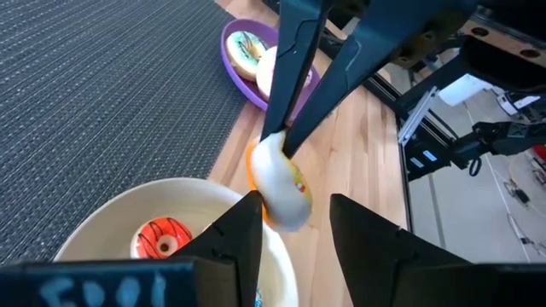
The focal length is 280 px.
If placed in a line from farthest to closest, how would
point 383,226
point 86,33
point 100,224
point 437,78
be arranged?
point 437,78 > point 86,33 > point 100,224 > point 383,226

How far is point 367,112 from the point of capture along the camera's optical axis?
1.989 feet

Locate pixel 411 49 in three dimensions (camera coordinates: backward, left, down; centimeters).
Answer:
(-11.5, -5.7, -4.5)

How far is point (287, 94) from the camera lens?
0.113 m

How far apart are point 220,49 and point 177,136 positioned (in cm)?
18.3

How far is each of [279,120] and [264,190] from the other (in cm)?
3.0

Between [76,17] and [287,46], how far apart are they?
1.041 ft

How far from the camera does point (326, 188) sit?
1.334 ft

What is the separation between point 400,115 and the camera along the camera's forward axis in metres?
0.691

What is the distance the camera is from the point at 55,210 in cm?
21.2

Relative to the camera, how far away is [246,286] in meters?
0.072

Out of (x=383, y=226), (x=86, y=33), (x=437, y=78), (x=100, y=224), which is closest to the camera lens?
(x=383, y=226)

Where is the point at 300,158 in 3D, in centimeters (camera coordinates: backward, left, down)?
(-40.6, -3.7, 0.2)

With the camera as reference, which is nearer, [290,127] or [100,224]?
[290,127]

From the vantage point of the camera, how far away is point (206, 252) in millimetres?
60

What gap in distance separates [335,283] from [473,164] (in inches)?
26.25

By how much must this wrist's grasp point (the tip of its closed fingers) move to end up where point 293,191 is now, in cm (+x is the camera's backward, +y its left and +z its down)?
(-0.1, 0.3, -0.5)

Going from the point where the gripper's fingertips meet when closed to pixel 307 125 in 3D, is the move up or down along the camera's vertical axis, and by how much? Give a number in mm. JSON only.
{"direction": "up", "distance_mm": 32}

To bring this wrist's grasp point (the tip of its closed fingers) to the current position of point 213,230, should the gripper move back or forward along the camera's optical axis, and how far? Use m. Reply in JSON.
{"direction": "back", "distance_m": 0.038}

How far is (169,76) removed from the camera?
1.113ft

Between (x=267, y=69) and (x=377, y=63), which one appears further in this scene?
(x=267, y=69)

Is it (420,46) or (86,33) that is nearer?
(420,46)

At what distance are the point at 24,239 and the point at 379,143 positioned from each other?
550 mm

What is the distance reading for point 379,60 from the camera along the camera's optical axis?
4.11 inches

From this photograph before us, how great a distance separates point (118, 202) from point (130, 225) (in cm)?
2.4

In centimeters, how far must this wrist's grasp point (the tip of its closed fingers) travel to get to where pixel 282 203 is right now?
0.7

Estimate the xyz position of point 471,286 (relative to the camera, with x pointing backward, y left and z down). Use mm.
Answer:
(-43, -31, 20)
